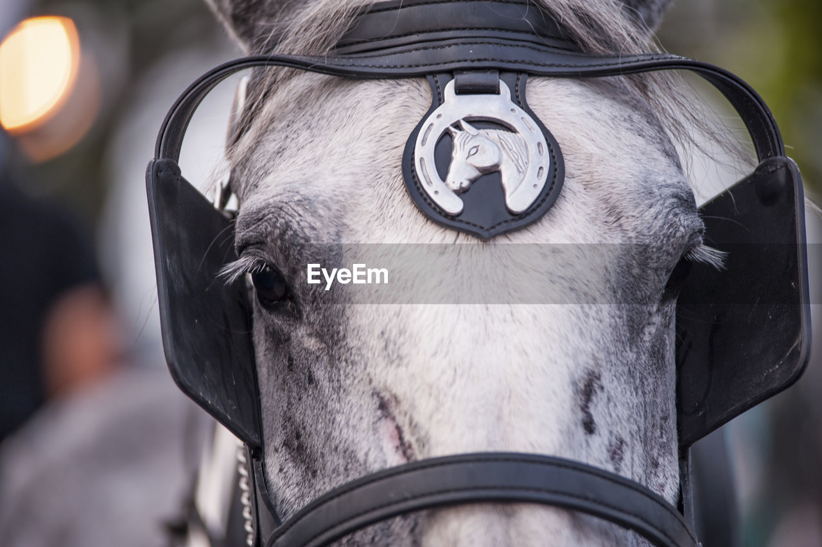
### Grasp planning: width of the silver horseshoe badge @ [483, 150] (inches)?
Roughly 2.6 inches

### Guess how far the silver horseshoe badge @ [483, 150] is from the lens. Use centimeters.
Roughly 55.4 centimeters

